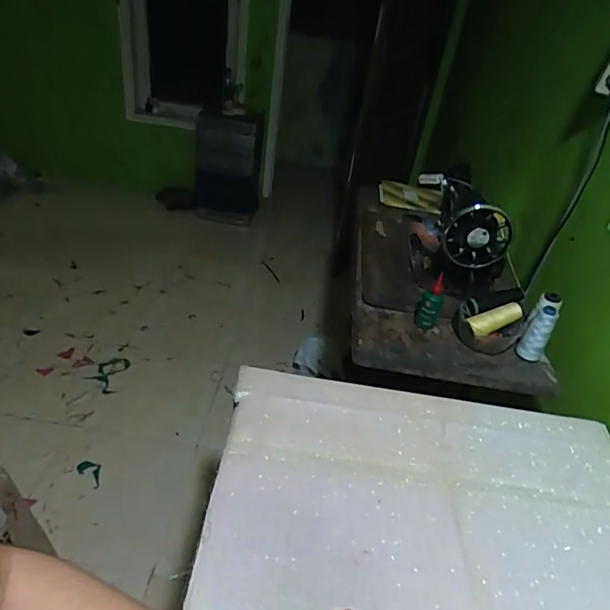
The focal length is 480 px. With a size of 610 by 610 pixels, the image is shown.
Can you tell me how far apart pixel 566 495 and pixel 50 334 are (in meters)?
1.760

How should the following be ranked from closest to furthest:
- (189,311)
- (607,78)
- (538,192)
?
(607,78), (538,192), (189,311)

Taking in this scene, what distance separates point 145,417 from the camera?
5.189 ft

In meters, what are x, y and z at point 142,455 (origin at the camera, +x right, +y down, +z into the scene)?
(-0.497, 0.461, 1.460)

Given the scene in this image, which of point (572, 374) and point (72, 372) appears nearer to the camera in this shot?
point (572, 374)

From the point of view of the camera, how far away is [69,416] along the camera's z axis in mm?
1542

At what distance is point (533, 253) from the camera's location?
3.604 ft

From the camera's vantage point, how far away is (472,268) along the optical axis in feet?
3.160

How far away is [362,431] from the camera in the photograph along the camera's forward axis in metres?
0.714

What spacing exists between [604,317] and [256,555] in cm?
69.5

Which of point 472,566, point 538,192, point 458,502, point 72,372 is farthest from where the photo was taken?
point 72,372

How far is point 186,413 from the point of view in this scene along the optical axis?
5.323 ft

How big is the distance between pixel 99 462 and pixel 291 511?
1.037 meters

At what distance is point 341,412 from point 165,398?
1.100 m

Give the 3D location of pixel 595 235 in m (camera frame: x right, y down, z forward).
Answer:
(0.550, -0.132, 0.904)

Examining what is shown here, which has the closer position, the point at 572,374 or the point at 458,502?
the point at 458,502

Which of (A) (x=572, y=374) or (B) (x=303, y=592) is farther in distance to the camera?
(A) (x=572, y=374)

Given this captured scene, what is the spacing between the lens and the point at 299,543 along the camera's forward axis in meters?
0.571

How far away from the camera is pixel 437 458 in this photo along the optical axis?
2.299 ft

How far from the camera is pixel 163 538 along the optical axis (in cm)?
126.2

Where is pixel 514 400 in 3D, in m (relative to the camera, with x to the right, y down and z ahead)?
(0.384, 0.175, 0.876)

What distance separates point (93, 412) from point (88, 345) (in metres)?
0.323

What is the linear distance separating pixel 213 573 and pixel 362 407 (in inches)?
12.76
